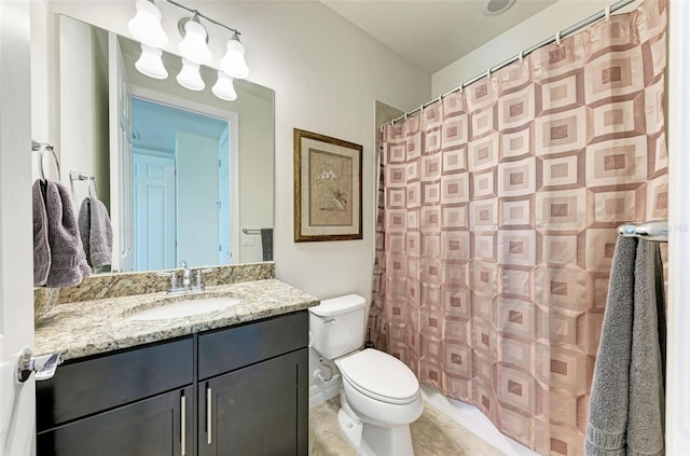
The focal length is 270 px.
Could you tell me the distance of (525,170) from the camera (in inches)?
49.3

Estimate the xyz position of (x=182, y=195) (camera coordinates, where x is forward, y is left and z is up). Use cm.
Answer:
(140, 85, 17)

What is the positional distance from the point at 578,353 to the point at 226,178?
186 centimetres

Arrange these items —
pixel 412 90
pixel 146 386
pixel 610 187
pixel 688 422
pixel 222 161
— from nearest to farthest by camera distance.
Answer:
pixel 688 422, pixel 146 386, pixel 610 187, pixel 222 161, pixel 412 90

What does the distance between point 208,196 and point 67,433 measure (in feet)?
3.40

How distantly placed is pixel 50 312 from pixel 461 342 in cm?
188

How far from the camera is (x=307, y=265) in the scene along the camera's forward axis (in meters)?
1.73

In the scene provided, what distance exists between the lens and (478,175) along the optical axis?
1468mm

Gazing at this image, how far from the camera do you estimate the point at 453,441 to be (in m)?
1.50

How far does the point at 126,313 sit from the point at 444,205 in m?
1.63

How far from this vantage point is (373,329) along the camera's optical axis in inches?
81.7

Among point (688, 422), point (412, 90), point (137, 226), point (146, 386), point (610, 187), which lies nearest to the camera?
point (688, 422)

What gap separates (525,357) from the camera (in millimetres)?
1259

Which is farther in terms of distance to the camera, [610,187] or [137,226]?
[137,226]

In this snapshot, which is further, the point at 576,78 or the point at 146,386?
the point at 576,78

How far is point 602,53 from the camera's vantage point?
3.40 feet

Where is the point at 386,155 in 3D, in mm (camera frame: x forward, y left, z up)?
(2047, -318, 553)

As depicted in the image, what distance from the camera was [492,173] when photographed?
1.40 meters

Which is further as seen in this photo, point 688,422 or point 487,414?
point 487,414

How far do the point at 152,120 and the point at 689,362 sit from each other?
1.78 metres

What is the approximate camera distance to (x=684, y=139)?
1.12 feet

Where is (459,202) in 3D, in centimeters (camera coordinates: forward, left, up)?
(156, -67, 15)

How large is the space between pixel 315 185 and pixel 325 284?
66 centimetres
